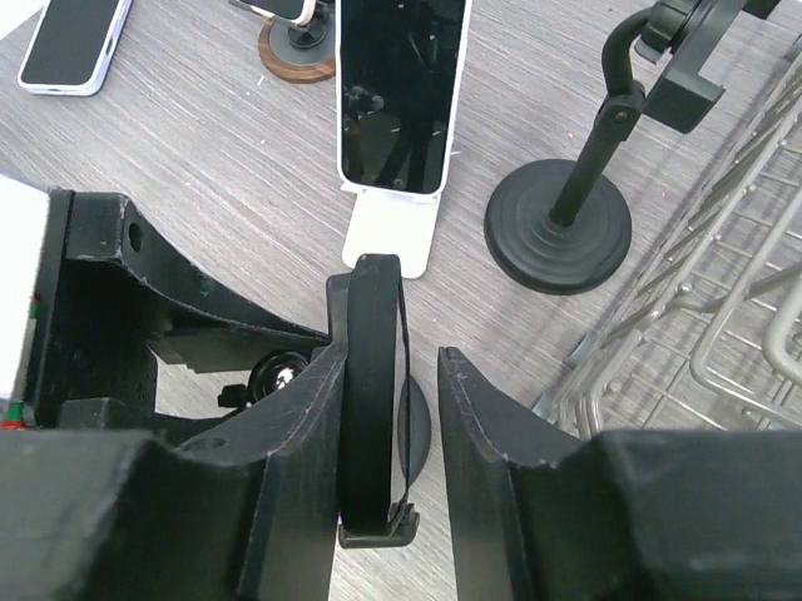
Which sideways direction, as seen in the image, moves the gripper toward the black round-based pole stand at (553, 257)?
right
In the picture, is the black round-based pole stand at (553, 257) further left or further right than the phone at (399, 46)?
right
To reach the black round-based pole stand at (553, 257), which way would the white stand at (391, 222) need to slide across the image, right or left?
right
with the phone as reference, is the black round-based pole stand at (553, 257) up or down in the image
down
For moving the phone to the white stand at (391, 222), state the direction in the image: up or down.
down
Does moving the gripper forward 110mm result in the fingertips passing the white stand at (391, 222)? (yes/no)
no
